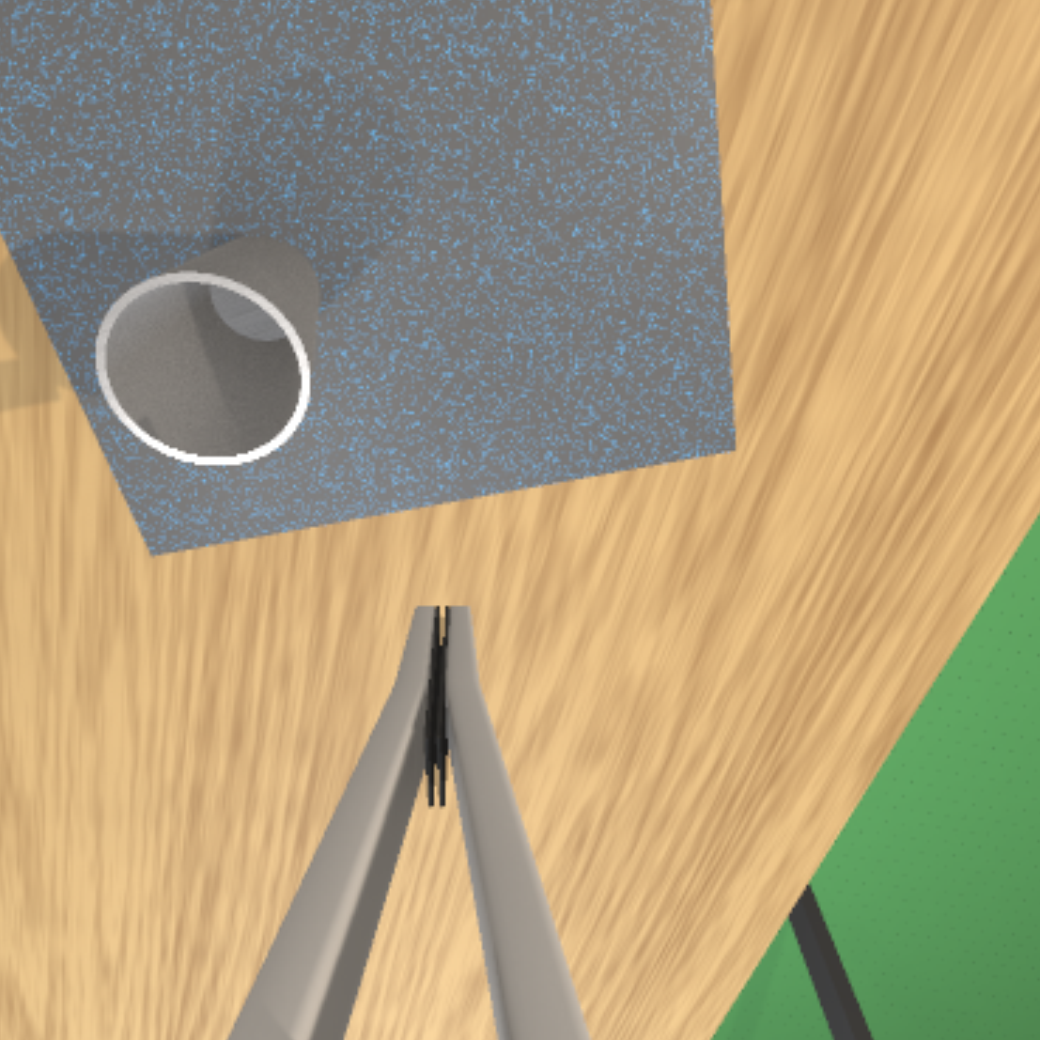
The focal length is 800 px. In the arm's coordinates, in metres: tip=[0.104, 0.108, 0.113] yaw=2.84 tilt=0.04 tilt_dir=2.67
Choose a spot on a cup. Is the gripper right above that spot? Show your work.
Cup: at (215, 353)
Where the gripper would land: (450, 309)
Gap right in the image ≈ -0.093 m
Gap up in the image ≈ -0.008 m
Image right, in the arm's axes = (cos(yaw), sin(yaw)) = (cos(2.84), sin(2.84)) = (-0.955, 0.297)
Image up, in the arm's axes = (-sin(yaw), cos(yaw)) = (-0.297, -0.955)
Move = gap right × image right + gap up × image up = -0.093 × (-0.955, 0.297) + (-0.008) × (-0.297, -0.955) = (0.091, -0.020) m
Target = tip + move = (0.104, 0.108) + (0.091, -0.020) = (0.195, 0.088) m
Length of the move = √(0.091² + (-0.020)²) = 0.093 m
Lined up (within 0.02 m)? 0.093 ≥ 0.02, so no
